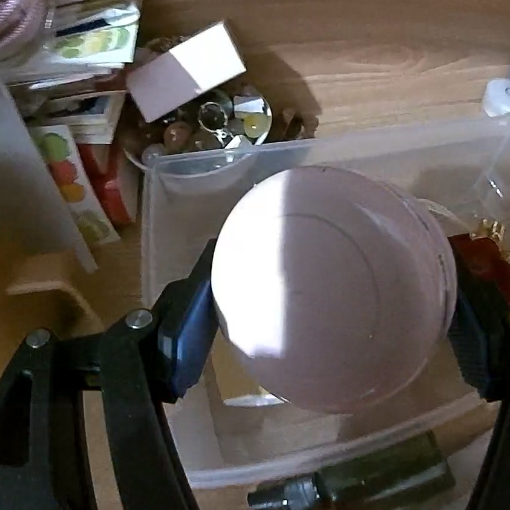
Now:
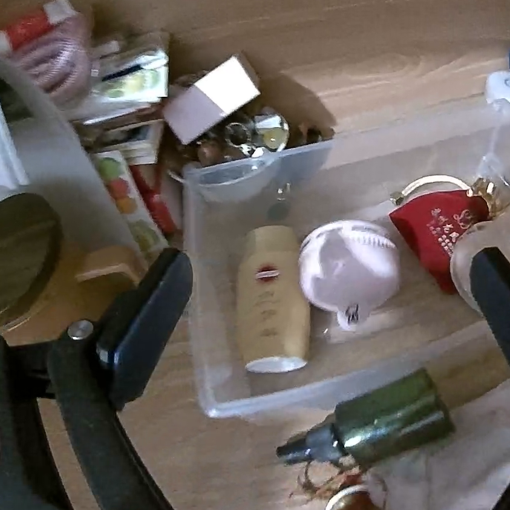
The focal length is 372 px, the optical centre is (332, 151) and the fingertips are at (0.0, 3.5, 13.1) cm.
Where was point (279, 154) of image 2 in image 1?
[260, 147]
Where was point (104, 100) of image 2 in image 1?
[56, 60]
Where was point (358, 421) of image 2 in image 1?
[344, 475]
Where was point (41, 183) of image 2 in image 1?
out of view
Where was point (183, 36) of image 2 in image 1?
out of view
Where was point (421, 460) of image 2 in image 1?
out of view
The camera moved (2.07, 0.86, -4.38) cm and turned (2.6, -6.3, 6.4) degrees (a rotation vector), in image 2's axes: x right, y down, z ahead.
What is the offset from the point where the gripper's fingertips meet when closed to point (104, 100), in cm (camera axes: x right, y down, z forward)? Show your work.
In image 1: (56, 60)
Lens distortion: too large to triangulate
Depth by eye ≈ 20.1 cm
Right of the camera ≈ -14.3 cm
Down from the camera ≈ -3.2 cm
Offset = (right, down, depth) - fingertips = (-14.3, -3.2, 20.1) - (0.0, 3.5, 13.1) = (-14.3, -6.7, 7.0) cm
Would closing now pinch that exact spot? no
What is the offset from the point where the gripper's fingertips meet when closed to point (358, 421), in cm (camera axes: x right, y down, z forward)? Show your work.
In image 1: (344, 475)
Lens distortion: too large to triangulate
Depth by eye ≈ 14.5 cm
Right of the camera ≈ 1.2 cm
Down from the camera ≈ 13.1 cm
Offset = (right, down, depth) - fingertips = (1.2, 13.1, 14.5) - (0.0, 3.5, 13.1) = (1.2, 9.6, 1.4) cm
Would closing now pinch that exact spot? no
